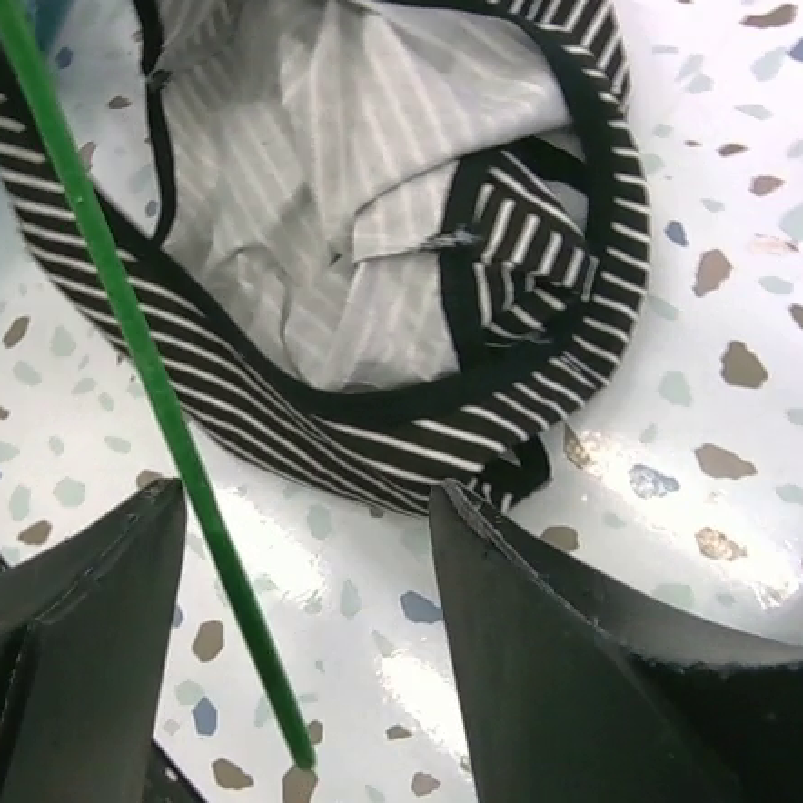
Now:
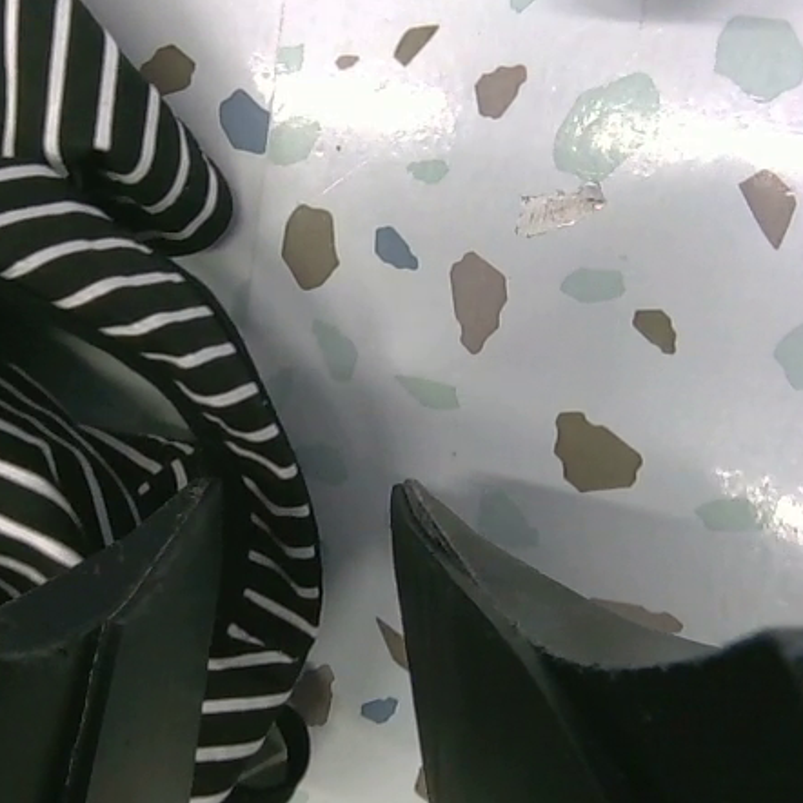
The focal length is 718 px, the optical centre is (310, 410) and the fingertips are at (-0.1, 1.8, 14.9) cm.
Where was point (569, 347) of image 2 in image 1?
[751, 310]
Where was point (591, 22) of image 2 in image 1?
out of view
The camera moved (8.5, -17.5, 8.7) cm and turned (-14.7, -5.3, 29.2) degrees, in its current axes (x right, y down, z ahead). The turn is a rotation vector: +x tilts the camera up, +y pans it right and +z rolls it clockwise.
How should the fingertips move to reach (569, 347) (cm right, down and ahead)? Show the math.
In image 1: (751, 310)
Lens distortion: small
Corrected for the turn = (751, 310) rotated by (14.7, 5.3, -29.2) degrees = (728, -164)
Shift in y = -164 - 347 = -511 px
Pixels from centre = -164 - 410 = -574 px
Depth = (focal length * move down - pixels from centre * move ahead) / shift = (718 * (-17.5) - (-574) * 8.7) / (-511) = (-12565 - (-4993.8)) / (-511) = -7571.2 / (-511) = 14.8 cm
Right of the camera = (x - centre x) * depth / focal length = (569 - 310) * 14.8 / 718 = 5.3 cm
Down from the camera = (y - centre y) * depth / focal length = (347 - 410) * 14.8 / 718 = -1.3 cm
From the fingertips = (right, down, depth) - fingertips = (5.3, -1.3, 14.8) - (-0.1, 1.8, 14.9) = (5.4, -3.1, -0.1) cm
If I closed now, would that point be between the fingertips? no
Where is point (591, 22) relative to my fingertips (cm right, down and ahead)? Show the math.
In image 1: out of view, so can't triangulate
Estimated depth ≈ 13.2 cm
Right of the camera = (x - centre x) * depth / focal length = (591 - 310) * 13.2 / 718 = 5.2 cm
Down from the camera = (y - centre y) * depth / focal length = (22 - 410) * 13.2 / 718 = -7.1 cm
From the fingertips = (right, down, depth) - fingertips = (5.2, -7.1, 13.2) - (-0.1, 1.8, 14.9) = (5.3, -8.9, -1.7) cm
If I closed now, would that point be between the fingertips? no
